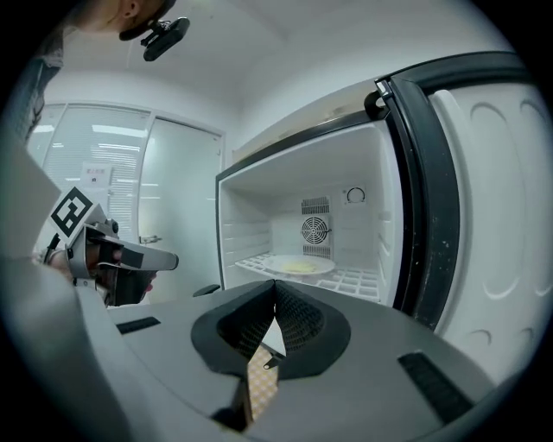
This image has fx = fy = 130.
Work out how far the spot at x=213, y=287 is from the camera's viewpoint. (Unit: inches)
approx. 33.9 in

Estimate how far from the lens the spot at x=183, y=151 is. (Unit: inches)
approx. 46.7 in

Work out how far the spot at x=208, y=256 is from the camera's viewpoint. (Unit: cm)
approx. 138.1 cm

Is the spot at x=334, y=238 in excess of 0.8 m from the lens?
no

